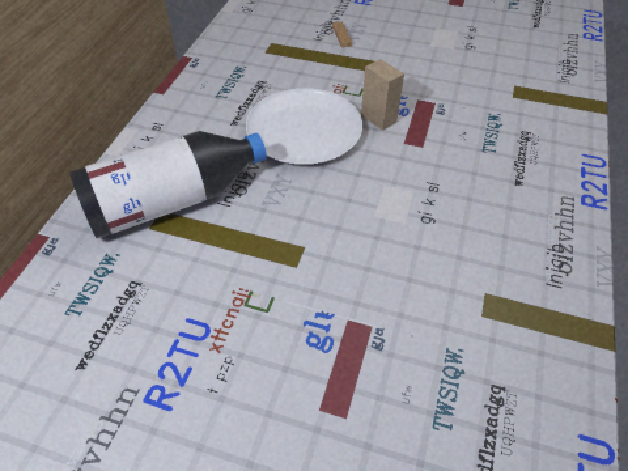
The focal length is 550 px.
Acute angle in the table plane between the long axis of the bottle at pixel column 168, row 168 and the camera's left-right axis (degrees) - 27°
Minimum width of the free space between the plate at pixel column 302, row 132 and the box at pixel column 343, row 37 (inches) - 4.6 inches
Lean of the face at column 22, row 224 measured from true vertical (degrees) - 0°
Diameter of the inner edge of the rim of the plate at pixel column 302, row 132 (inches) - 5.2 inches
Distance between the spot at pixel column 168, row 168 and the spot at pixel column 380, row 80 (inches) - 9.9 inches
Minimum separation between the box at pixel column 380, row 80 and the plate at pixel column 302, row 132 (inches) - 0.3 inches
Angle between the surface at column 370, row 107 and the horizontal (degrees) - 90°
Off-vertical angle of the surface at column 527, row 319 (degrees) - 90°
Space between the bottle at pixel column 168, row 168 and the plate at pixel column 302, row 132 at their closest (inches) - 0.4 inches
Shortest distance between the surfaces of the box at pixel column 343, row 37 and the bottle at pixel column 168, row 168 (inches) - 9.8 inches
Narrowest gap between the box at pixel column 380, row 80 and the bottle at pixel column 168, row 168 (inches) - 5.7 inches
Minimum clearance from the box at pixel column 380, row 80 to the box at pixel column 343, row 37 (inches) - 5.4 inches
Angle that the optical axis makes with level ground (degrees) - 51°
